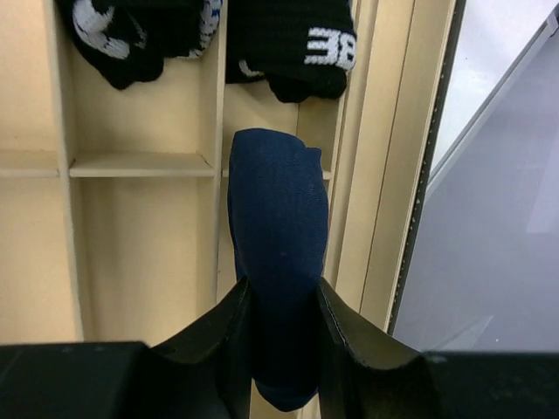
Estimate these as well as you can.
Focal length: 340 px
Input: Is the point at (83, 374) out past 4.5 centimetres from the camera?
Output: no
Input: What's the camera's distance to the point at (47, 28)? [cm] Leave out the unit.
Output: 11.0
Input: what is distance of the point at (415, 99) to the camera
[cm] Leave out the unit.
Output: 16.3
